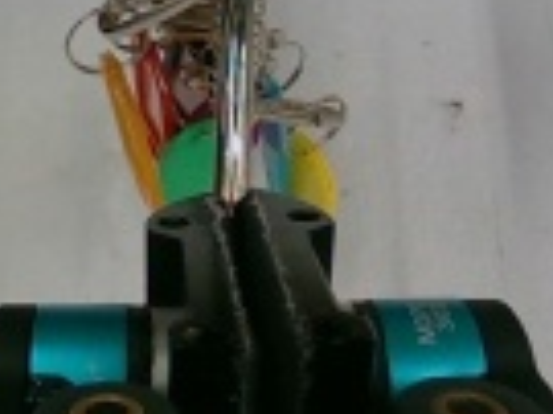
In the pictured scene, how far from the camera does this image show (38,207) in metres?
0.288

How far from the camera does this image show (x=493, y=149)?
310 millimetres

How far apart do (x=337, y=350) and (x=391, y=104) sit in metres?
0.245

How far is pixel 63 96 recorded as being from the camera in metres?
0.309

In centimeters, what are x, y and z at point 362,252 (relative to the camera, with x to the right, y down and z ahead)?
(2.6, 1.5, 28.9)

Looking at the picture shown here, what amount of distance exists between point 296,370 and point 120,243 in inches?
8.31

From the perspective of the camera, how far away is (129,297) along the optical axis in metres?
0.275

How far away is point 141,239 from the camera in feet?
0.935

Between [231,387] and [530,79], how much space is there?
26.6 centimetres

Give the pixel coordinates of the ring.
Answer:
(235,10)

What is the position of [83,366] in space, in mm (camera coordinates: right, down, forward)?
(-19, 16, 85)

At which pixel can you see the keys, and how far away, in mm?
(174, 133), 192 mm

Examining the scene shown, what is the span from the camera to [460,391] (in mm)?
74

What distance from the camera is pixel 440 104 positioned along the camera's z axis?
31.8 centimetres

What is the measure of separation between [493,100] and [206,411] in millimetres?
257

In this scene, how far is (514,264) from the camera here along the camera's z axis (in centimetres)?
29.1
